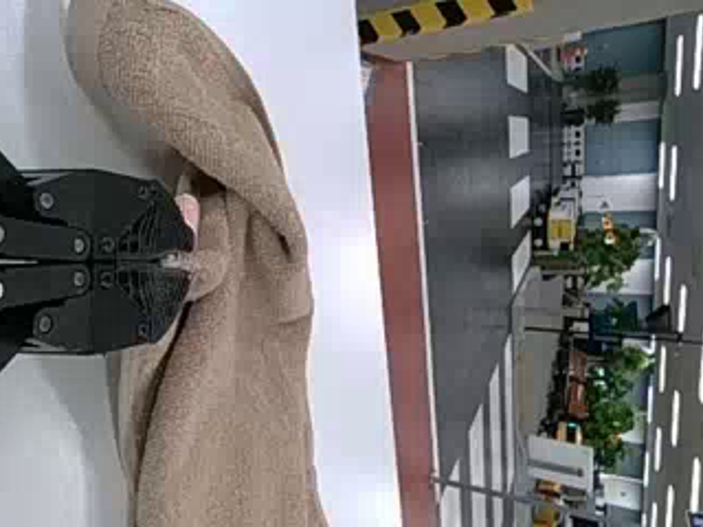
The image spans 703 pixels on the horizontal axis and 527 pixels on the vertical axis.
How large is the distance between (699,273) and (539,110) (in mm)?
3963

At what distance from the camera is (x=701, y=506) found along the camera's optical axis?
722.2 cm

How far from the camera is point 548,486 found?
7.851 meters

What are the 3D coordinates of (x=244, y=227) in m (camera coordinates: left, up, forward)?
(0.069, 0.023, 0.307)

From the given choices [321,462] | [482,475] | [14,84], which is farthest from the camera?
[482,475]

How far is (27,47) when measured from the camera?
217 mm

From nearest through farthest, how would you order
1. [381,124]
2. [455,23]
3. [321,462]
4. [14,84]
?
[14,84] → [321,462] → [455,23] → [381,124]

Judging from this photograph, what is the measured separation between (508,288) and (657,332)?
1.807 m

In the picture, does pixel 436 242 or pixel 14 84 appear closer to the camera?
pixel 14 84

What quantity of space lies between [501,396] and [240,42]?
6171 millimetres

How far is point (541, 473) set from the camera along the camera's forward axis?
6955 mm

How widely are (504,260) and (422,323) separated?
323.9 centimetres

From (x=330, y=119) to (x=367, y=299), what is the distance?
0.629ft

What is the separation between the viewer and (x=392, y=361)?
2.726 m

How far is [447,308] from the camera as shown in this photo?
12.357ft

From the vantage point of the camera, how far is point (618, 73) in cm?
1258.3

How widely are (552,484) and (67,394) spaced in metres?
9.040

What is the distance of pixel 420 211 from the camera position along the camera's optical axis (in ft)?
10.308

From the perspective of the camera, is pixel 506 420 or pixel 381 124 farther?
pixel 506 420

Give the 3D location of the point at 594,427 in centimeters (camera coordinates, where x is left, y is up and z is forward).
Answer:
(-490.7, -331.3, 959.3)

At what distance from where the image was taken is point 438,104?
11.406 feet

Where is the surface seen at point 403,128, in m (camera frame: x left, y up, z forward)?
(-0.305, 0.801, 2.815)

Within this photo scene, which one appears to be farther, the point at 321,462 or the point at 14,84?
the point at 321,462
